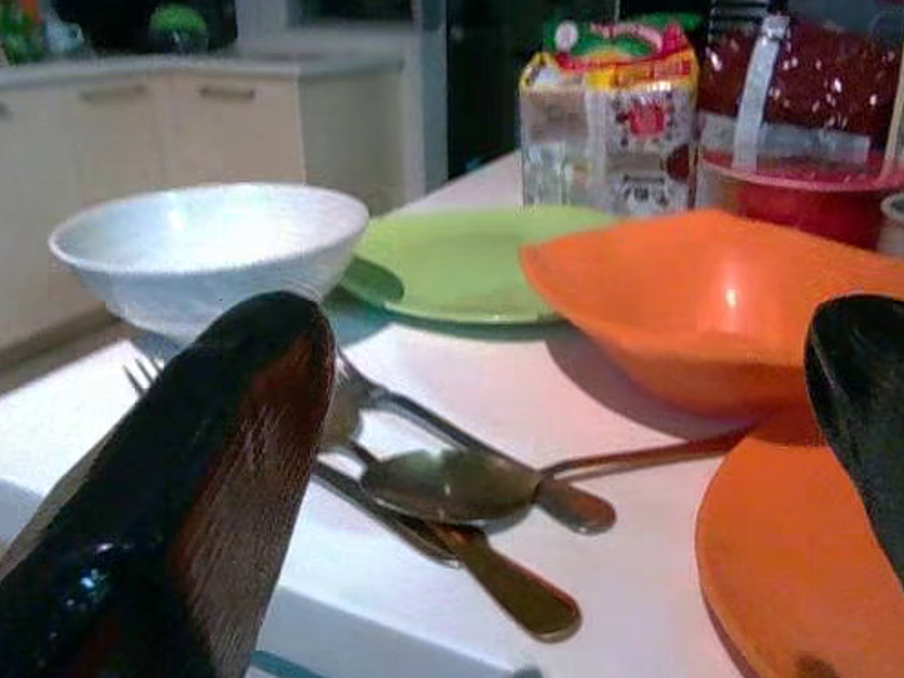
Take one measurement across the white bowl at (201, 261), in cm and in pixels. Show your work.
True size ≈ 12.4 cm
Opposite edges: (82, 279), (356, 240)
Size in the image = √((356 − 82)² + (279 − 240)²) = 277 px
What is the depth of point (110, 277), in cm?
31.9
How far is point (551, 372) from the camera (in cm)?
36.5
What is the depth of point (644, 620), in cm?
22.3
